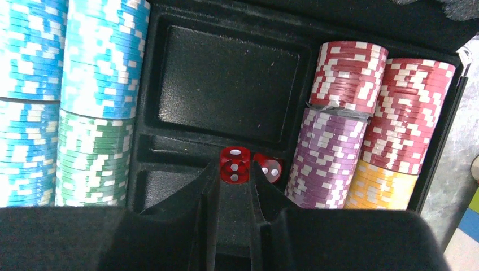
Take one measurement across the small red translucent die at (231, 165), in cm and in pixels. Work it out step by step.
True size: about 1.6 cm
Opposite edges: (220, 165), (249, 165)
Size in pixels = 249 - 220 = 29 px
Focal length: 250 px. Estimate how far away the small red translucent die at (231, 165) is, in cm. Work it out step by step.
Distance = focal length * true size / size in pixels = 250 * 1.6 / 29 = 13.8 cm
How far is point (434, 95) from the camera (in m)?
0.141
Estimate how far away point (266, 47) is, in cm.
16.8
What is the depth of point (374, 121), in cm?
15.7
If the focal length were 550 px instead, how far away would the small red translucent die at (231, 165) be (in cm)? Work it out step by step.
Distance = focal length * true size / size in pixels = 550 * 1.6 / 29 = 30.3 cm
